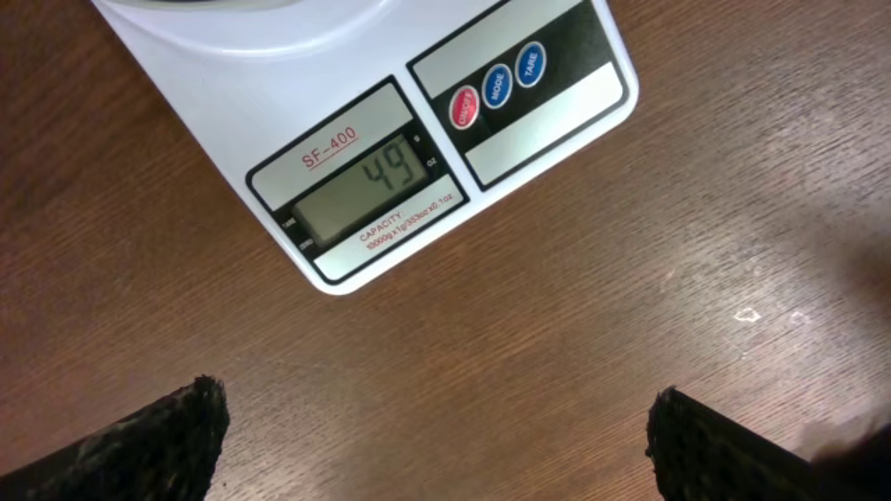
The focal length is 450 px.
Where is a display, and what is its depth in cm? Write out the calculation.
Pixel: (382, 176)
Opposite edges: (307, 224), (415, 155)
Span in the image = √((415 - 307)² + (224 - 155)²) = 128 px
Real span ≈ 5.0 cm
Distance from the camera = focal length · real span / span in the image = 450 · 5.0 / 128 = 17.6 cm
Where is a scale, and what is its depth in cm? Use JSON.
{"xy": [376, 112], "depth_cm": 16.7}
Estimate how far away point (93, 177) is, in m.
0.19
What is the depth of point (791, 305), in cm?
21.8
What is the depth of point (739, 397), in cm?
23.0
